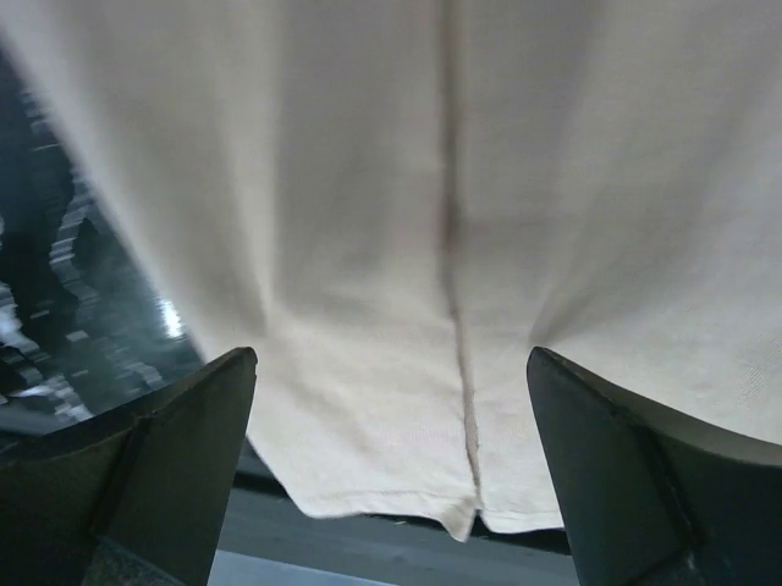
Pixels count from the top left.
1. Estimate depth: the tan cloth at (x=275, y=167). (in inches)
about 4.9in
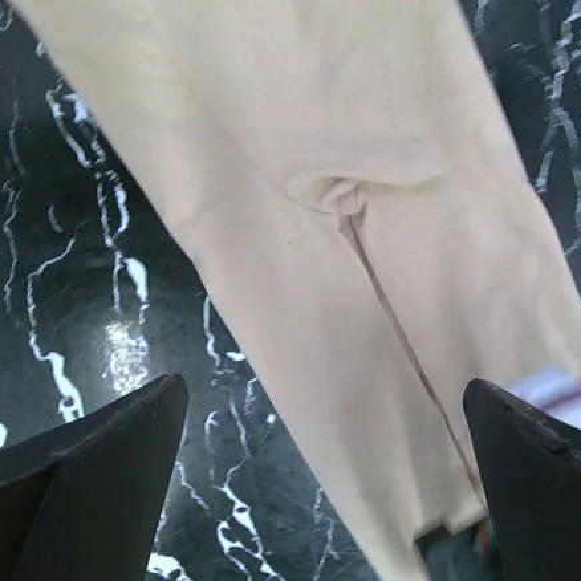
2. Estimate depth: the tan cloth at (x=320, y=146). (in inches)
about 12.4in
